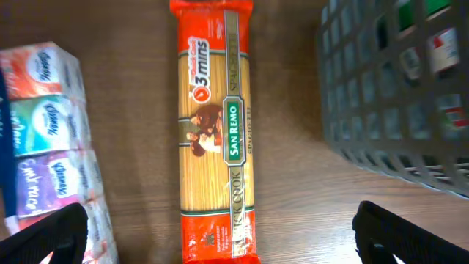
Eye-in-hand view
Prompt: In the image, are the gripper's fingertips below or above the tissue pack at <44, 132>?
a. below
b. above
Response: a. below

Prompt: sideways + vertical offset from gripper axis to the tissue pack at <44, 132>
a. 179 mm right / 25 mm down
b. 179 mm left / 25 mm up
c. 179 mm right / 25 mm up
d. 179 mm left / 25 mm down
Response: d. 179 mm left / 25 mm down

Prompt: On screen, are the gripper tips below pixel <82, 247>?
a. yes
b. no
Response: b. no

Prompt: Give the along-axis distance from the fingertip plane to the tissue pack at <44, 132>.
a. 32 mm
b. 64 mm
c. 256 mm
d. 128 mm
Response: d. 128 mm

